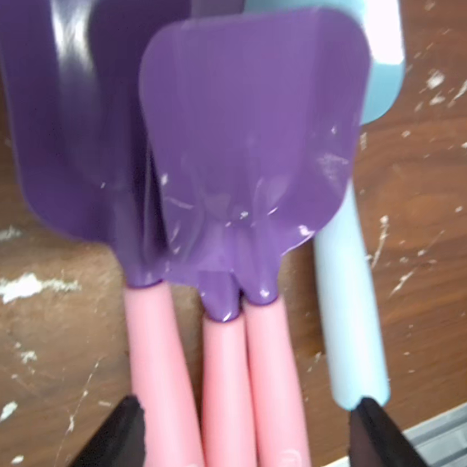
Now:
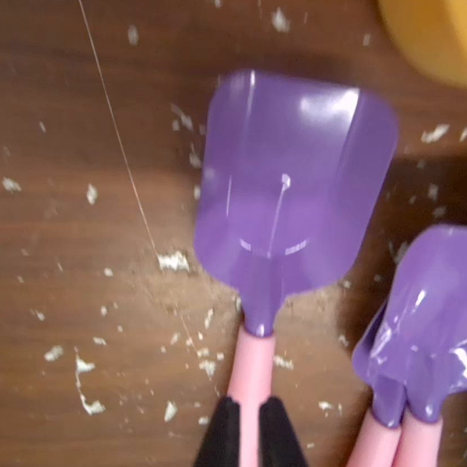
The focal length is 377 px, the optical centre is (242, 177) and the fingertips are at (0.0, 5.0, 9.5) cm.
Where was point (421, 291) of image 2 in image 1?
[184, 131]
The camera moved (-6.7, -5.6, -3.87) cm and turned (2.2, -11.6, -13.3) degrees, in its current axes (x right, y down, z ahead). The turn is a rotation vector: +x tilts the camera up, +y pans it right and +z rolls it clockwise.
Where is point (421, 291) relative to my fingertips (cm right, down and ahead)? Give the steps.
Match in image 1: (184, 131)
Lens distortion: small
Without the rotation = (184, 131) rotated by (-2.2, 11.6, 13.3) degrees = (271, 143)
Disparity in x = 271 − 421 = -150 px
Pixels from centre = 271 − 242 = 29 px
Depth = (focal length × move right − pixels from centre × move ahead) / disparity = (377 × (-6.7) − 29 × (-3.87)) / (-150) = (-2525.9 − (-112.23)) / (-150) = -2413.67 / (-150) = 16.1 cm
Right of the camera ≈ 7.6 cm
Down from the camera ≈ 4.5 cm
From the fingertips = (right, down, depth) − fingertips = (7.6, 4.5, 16.1) − (0.0, 5.0, 9.5) = (7.6, -0.5, 6.6) cm
Between the fingers? no
